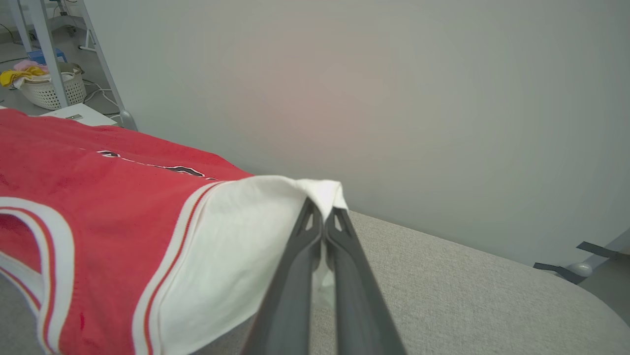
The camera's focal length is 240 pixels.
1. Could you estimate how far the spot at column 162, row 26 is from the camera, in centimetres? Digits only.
48.7
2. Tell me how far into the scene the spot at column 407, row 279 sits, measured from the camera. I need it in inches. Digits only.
9.7
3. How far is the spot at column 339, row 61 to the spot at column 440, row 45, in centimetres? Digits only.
15.1
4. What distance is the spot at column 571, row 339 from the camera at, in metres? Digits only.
0.219
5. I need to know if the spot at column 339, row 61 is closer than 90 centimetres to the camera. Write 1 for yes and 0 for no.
1
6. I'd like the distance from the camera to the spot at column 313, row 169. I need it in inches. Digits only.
21.6
